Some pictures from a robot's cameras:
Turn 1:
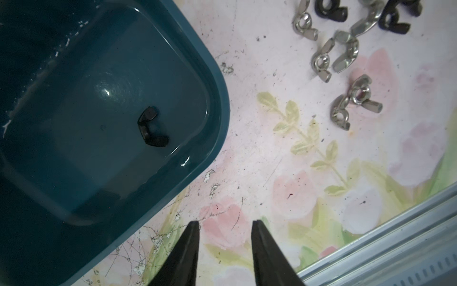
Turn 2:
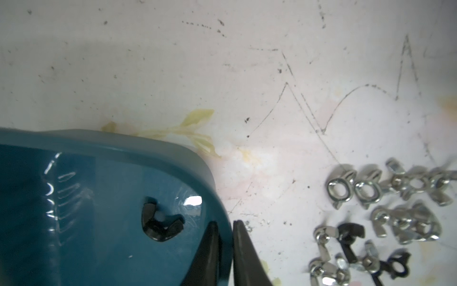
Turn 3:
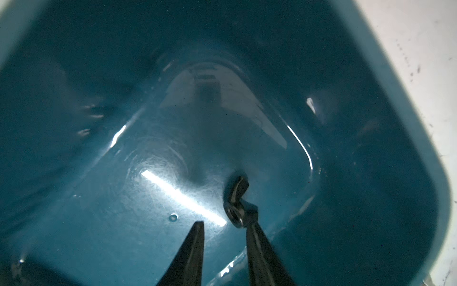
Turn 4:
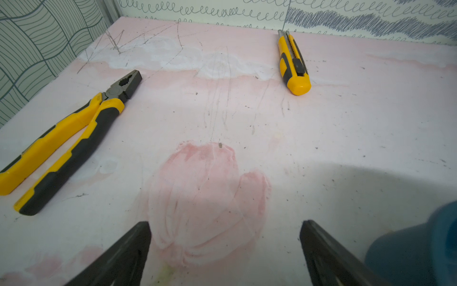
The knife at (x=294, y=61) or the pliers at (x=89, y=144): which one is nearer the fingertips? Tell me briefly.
The nearer one: the pliers.
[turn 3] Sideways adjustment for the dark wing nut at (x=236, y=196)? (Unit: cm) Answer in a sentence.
It's 0.8 cm right.
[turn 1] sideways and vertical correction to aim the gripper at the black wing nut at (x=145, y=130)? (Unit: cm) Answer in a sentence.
8.2 cm left and 2.2 cm up should do it.
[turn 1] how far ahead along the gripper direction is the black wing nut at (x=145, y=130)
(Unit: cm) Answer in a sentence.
I'd say 8.8 cm.
